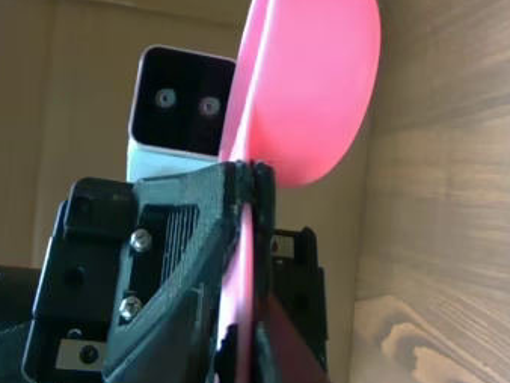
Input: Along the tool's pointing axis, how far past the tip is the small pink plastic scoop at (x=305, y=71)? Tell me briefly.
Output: About 4.0 cm, forward only.
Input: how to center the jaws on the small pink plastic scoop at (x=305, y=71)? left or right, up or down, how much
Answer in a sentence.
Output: Translate 1.8 cm to the right and 3.6 cm up.
